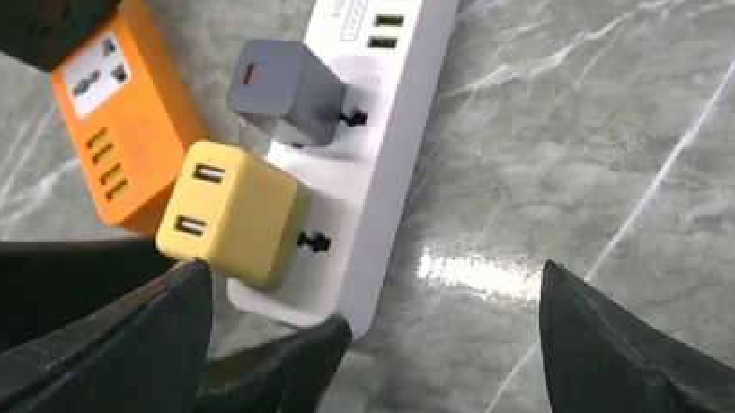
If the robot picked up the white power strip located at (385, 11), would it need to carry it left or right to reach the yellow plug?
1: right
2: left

2

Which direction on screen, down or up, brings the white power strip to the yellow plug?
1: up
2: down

2

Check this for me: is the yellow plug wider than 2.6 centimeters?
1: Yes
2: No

1

